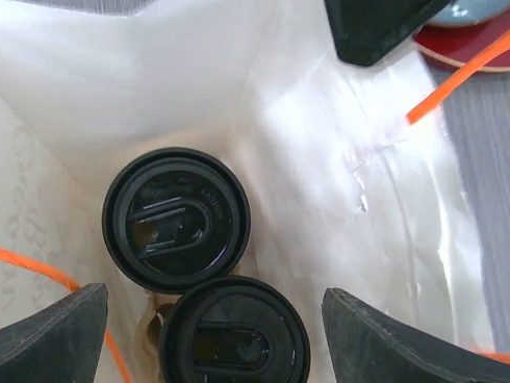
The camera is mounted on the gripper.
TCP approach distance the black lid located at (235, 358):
1.5 cm.
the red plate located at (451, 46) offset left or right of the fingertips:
Right 22.9 cm.
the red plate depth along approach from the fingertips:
32.8 cm.
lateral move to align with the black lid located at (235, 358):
Right 1.1 cm.
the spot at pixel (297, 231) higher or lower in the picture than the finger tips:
Higher.
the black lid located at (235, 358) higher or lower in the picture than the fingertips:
Lower.
